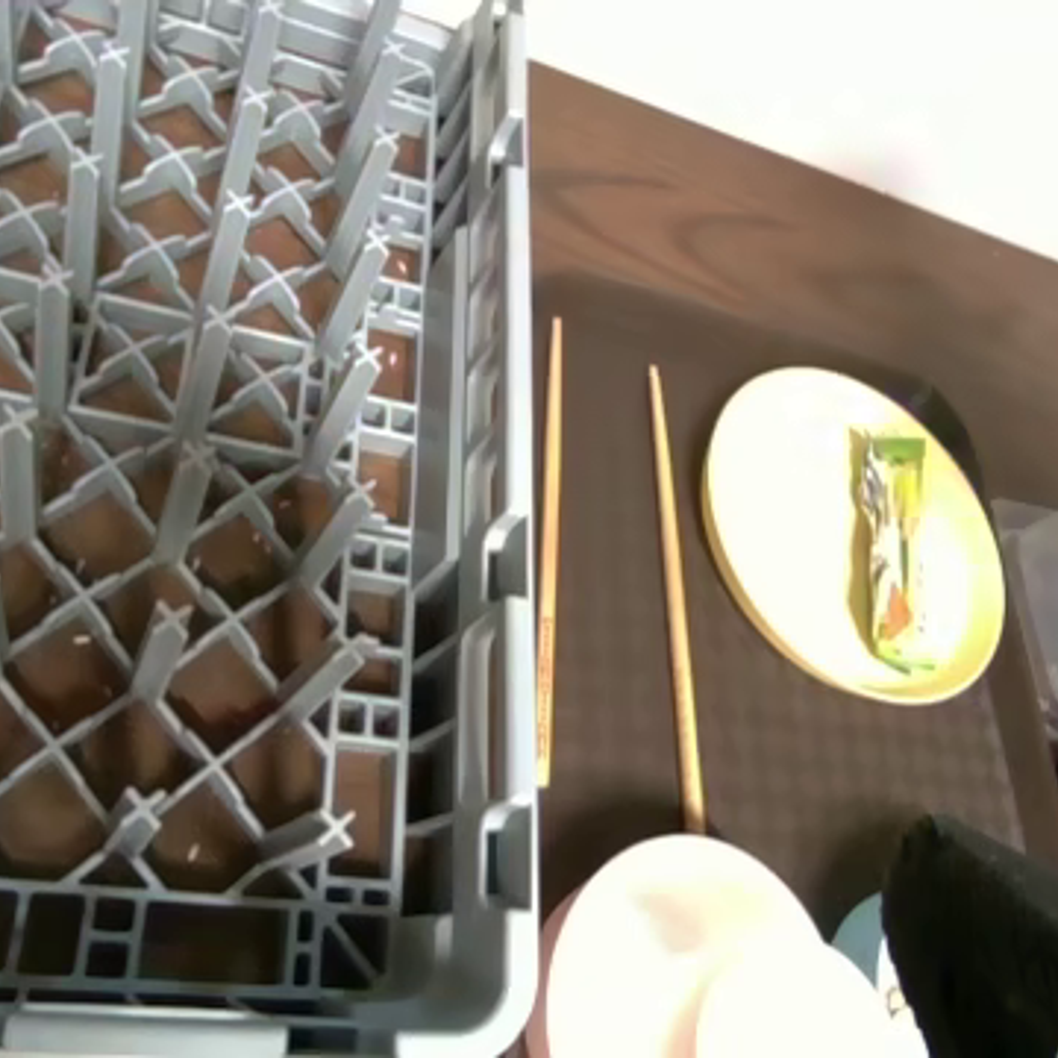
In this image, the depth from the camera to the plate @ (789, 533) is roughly 489 mm.
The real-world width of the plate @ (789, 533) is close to 184 mm.
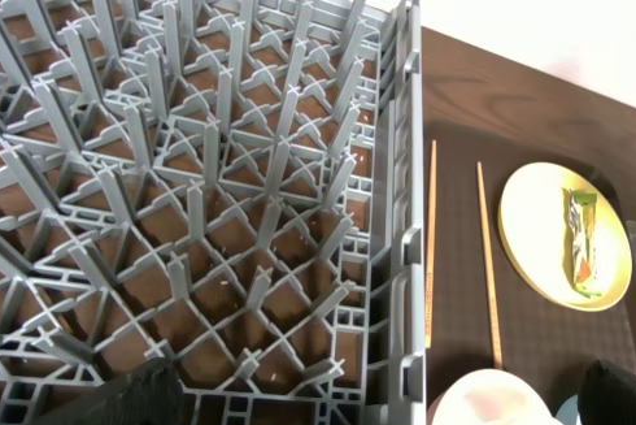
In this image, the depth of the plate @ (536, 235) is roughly 489 mm.
